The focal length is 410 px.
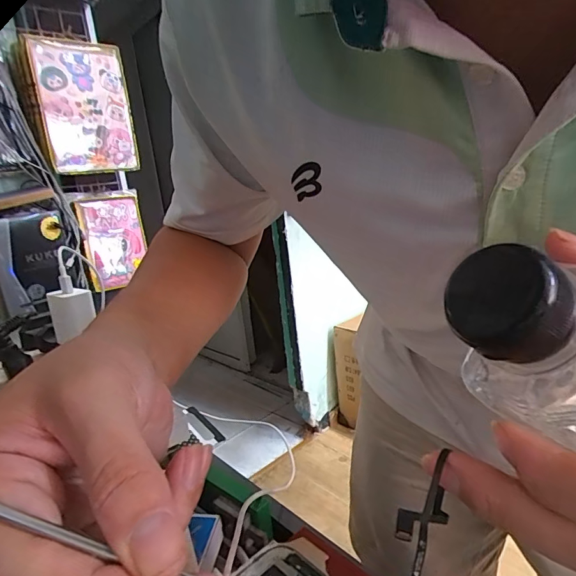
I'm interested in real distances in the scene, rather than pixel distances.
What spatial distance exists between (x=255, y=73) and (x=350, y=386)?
1588 mm

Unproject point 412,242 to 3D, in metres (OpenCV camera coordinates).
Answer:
(0.075, -0.027, 0.249)

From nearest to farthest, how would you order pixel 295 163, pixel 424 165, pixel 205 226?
pixel 424 165
pixel 295 163
pixel 205 226

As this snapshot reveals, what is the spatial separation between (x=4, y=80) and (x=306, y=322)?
119.7cm

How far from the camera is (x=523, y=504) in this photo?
127 millimetres

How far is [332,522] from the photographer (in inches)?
52.98

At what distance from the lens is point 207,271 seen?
36.8 cm

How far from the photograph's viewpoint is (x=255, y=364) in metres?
2.40

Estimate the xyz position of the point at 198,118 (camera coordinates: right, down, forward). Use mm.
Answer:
(-67, -126, 306)

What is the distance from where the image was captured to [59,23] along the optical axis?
936 mm

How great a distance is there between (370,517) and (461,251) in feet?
1.42

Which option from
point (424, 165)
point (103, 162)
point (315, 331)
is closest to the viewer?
point (424, 165)

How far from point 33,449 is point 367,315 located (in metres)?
0.45

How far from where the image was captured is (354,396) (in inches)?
67.42

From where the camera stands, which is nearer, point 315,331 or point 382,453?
point 382,453

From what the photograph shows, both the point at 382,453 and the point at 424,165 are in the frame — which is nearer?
the point at 424,165

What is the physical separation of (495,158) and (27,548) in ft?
0.78

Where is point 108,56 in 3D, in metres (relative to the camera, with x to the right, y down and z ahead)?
(-0.394, -0.509, 0.908)

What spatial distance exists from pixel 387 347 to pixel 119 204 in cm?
83.2

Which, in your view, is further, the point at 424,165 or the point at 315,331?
the point at 315,331

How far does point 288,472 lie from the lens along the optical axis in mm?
1600

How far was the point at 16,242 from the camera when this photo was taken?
85.3cm

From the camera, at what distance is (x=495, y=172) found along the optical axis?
201 millimetres
